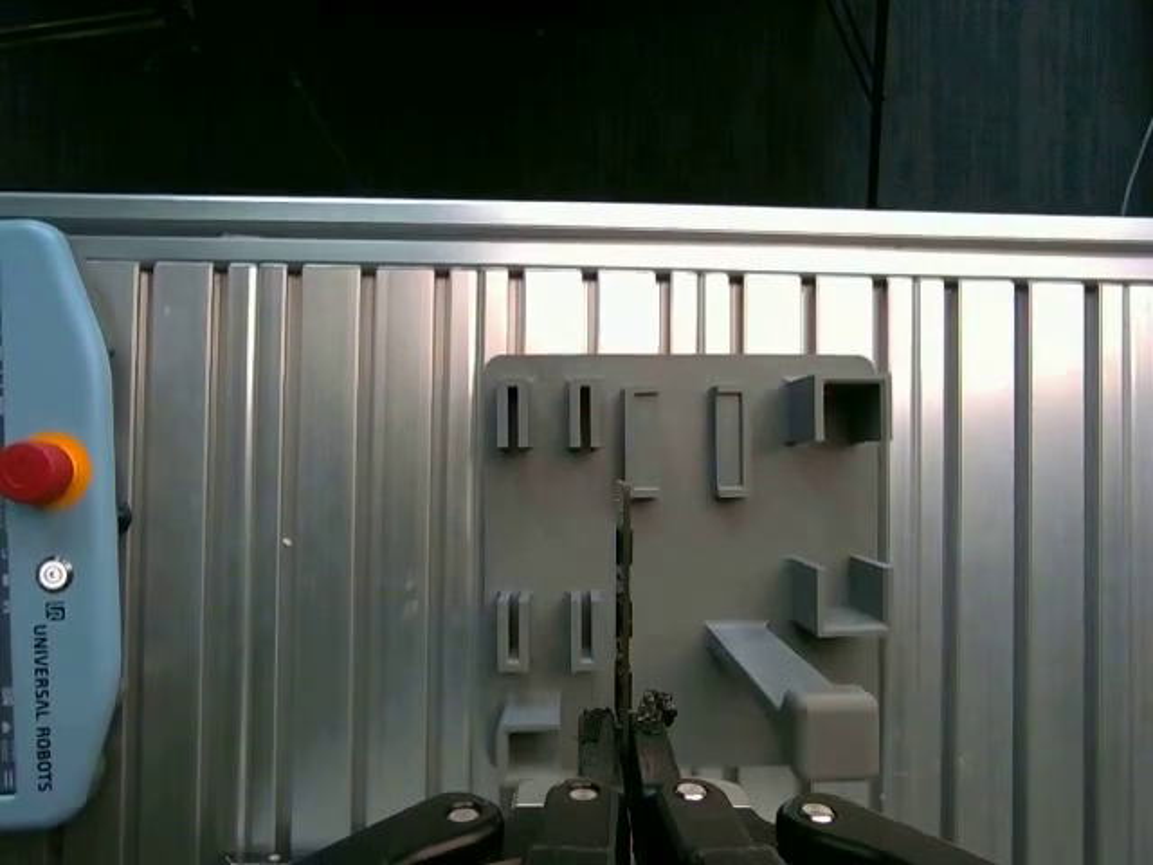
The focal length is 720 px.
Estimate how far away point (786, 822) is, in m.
0.108
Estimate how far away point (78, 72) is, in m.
1.193
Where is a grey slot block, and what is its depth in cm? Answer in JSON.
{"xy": [858, 617], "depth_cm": 35.0}
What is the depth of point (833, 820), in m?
0.106
